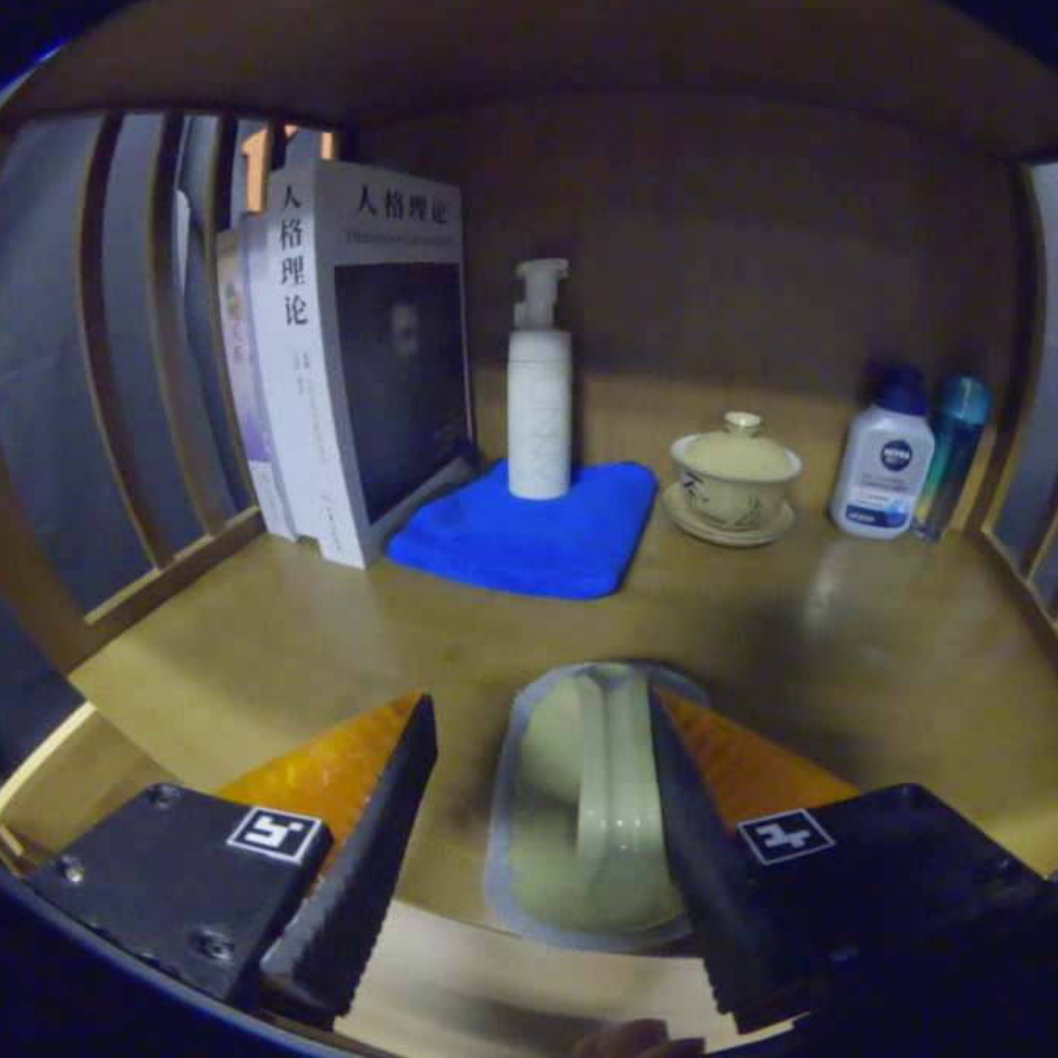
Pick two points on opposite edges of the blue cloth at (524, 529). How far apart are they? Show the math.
Physical size: about 14.2 cm
Opposite edges: (406, 526), (641, 532)
Size in the image = sqrt((641 - 406)^2 + (532 - 526)^2) = 235 px
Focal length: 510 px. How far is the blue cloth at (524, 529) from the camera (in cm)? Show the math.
Distance from the camera = focal length * physical size / size in the image = 510 * 14.2 / 235 = 30.8 cm
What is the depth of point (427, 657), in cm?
22.6
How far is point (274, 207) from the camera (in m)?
0.19
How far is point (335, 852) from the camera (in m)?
0.07
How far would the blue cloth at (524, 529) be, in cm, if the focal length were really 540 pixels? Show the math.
Distance from the camera = focal length * physical size / size in the image = 540 * 14.2 / 235 = 32.6 cm
